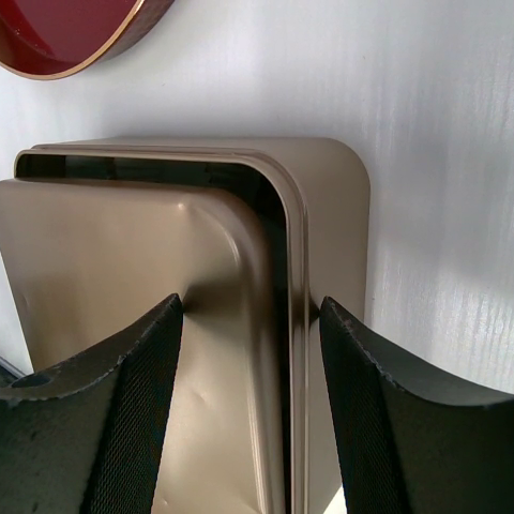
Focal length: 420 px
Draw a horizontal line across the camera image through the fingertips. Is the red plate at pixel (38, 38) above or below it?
above
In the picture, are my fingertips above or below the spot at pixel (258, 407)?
above
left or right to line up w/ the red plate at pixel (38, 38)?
left
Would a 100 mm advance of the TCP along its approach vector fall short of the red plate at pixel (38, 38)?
yes
